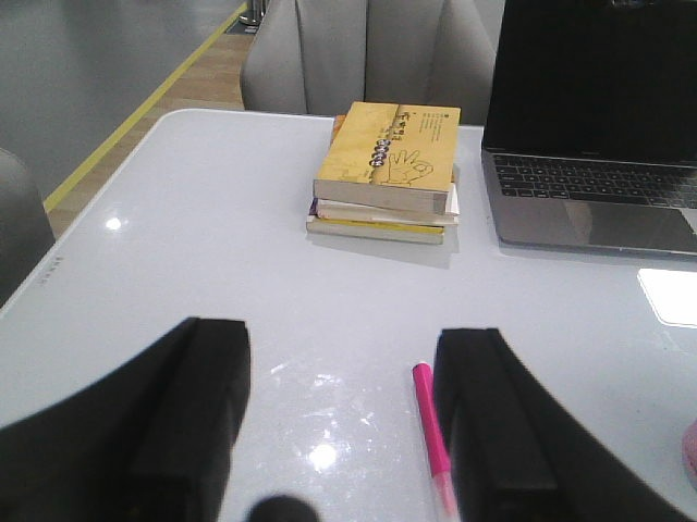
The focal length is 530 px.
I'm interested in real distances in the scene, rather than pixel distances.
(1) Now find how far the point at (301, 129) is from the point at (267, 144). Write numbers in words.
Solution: Six centimetres
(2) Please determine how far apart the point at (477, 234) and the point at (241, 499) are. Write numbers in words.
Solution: Thirty-seven centimetres
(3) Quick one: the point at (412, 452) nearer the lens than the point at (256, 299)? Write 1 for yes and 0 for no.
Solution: 1
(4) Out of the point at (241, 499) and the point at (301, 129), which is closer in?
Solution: The point at (241, 499)
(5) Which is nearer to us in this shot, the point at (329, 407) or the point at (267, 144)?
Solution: The point at (329, 407)
